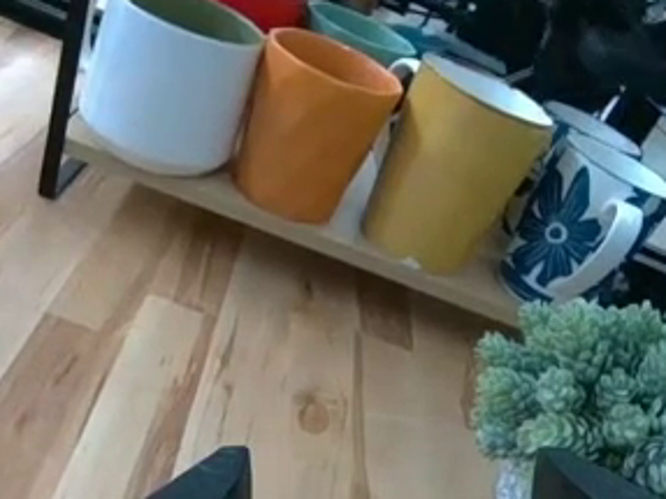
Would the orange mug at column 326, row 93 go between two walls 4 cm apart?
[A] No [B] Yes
A
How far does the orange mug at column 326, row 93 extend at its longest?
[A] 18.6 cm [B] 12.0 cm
B
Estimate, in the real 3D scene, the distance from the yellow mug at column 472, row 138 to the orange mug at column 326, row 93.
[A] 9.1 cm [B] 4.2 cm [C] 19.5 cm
A
